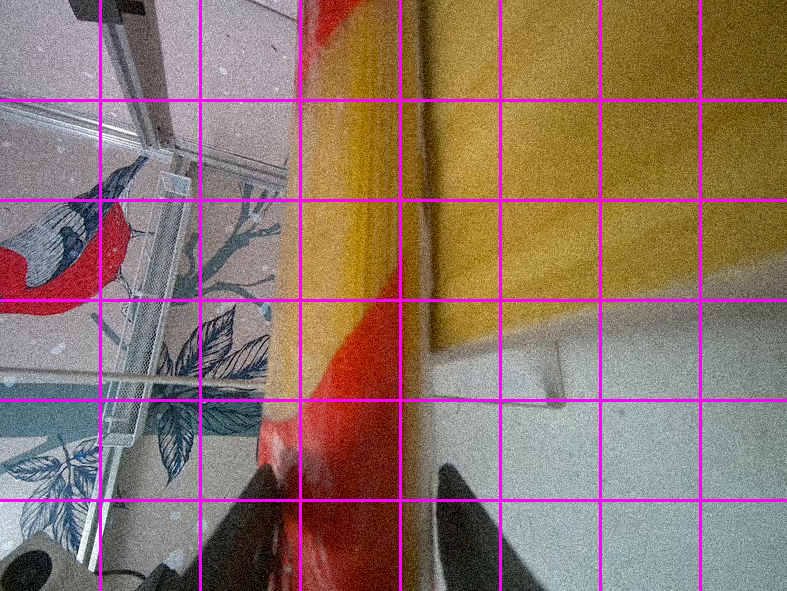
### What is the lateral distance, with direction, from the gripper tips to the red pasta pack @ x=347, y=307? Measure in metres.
0.001 meters to the left

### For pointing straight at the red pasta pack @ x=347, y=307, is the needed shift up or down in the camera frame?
Up

